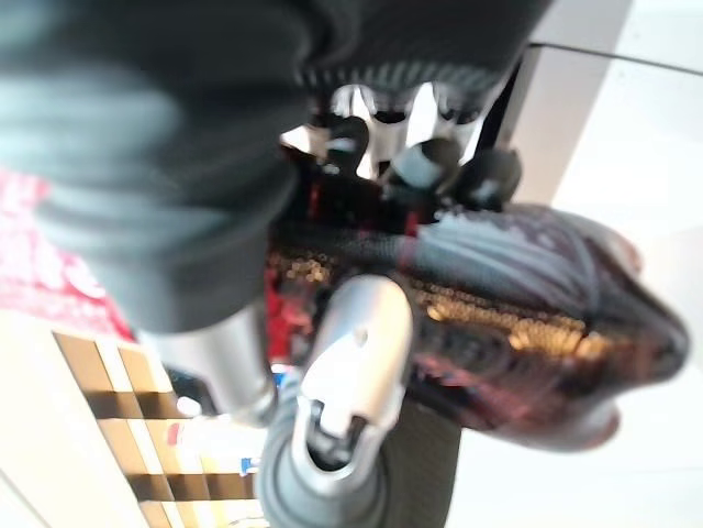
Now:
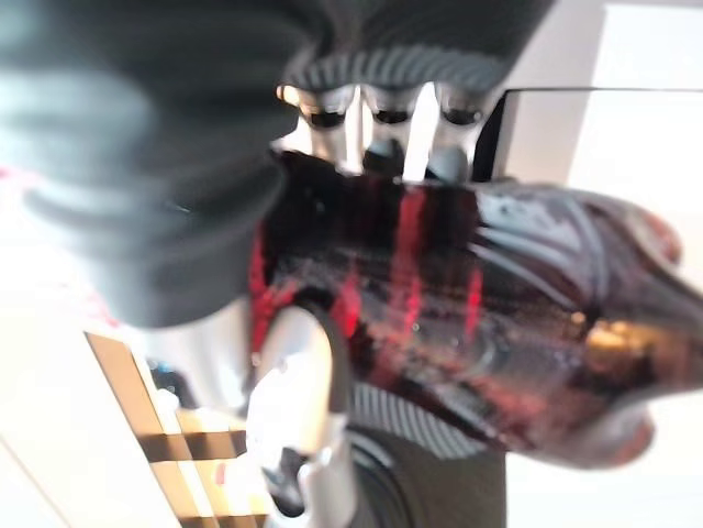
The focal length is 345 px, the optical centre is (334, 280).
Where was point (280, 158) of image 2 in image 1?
on the gripper
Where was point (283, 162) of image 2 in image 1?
on the gripper
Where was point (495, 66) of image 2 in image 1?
on the gripper
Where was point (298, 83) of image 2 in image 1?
on the gripper
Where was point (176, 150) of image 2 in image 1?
on the gripper
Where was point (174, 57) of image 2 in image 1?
on the gripper
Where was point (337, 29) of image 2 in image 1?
on the gripper
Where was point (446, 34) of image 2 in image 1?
on the gripper
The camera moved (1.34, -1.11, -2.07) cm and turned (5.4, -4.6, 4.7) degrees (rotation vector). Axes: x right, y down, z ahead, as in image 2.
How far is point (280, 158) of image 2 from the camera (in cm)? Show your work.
In image 1: it moves with the camera, so can't triangulate
Depth: about 9.4 cm
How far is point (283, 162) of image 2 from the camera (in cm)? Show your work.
In image 1: it moves with the camera, so can't triangulate
Depth: about 9.6 cm
